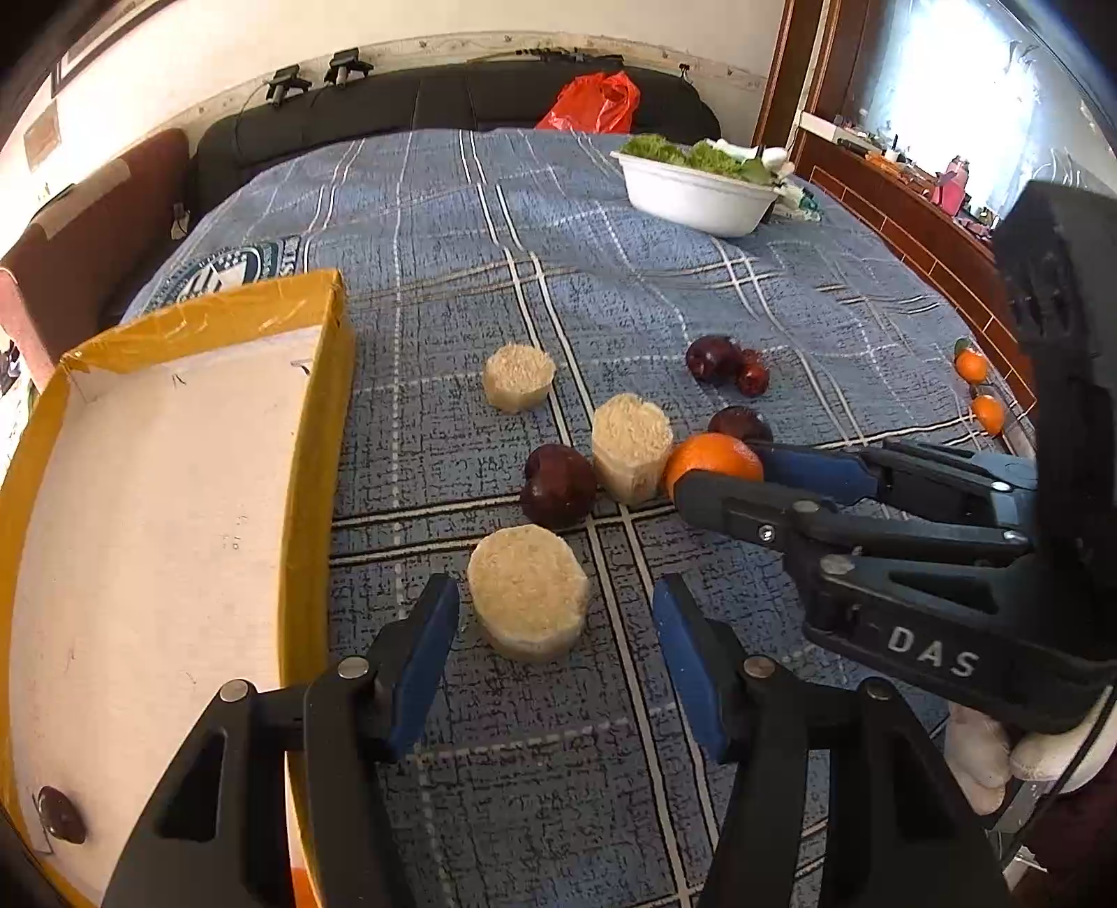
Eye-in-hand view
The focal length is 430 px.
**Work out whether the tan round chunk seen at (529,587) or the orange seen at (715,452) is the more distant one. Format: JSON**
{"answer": "orange"}

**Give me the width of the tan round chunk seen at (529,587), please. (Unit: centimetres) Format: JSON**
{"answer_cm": 3.2}

